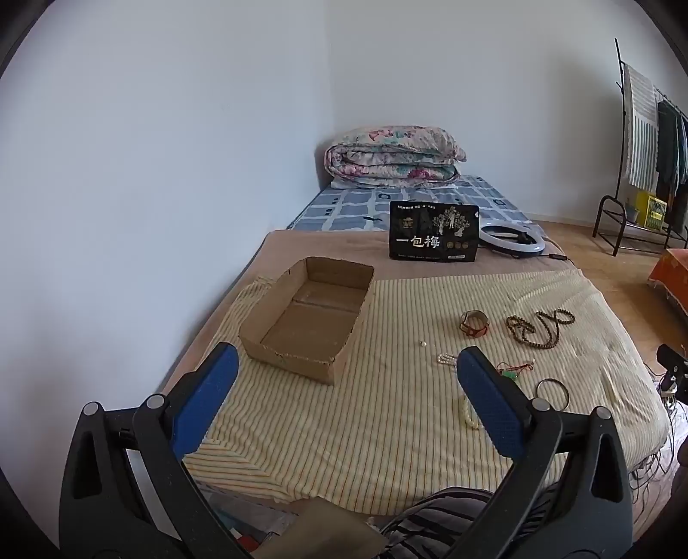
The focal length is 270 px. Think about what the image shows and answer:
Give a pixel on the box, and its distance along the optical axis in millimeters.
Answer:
(307, 315), 512 millimeters

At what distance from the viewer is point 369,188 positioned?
1.359 meters

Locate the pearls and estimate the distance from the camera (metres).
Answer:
[446,359], 0.397 metres

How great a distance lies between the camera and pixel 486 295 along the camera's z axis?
52.1cm

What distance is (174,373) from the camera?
39.6 centimetres

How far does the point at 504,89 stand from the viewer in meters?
1.261

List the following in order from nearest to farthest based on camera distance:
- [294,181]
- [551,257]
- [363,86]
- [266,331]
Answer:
[266,331] → [551,257] → [294,181] → [363,86]

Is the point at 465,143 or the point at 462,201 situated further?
the point at 465,143

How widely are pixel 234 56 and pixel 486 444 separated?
98.3 cm

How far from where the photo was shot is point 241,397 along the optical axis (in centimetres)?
36.3

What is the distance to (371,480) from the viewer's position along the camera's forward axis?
24.7 centimetres

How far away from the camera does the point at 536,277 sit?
0.551 metres

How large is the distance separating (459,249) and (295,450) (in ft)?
1.914

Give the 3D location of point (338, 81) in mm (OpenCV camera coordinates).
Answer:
(-44, -1281, 1457)

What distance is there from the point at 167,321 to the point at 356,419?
15.18 inches

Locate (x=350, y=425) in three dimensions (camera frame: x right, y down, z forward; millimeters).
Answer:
(8, 212, 322)

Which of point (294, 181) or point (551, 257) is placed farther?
point (294, 181)

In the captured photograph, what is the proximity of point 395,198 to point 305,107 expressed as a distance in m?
0.619

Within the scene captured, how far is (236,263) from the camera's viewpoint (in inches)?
26.51
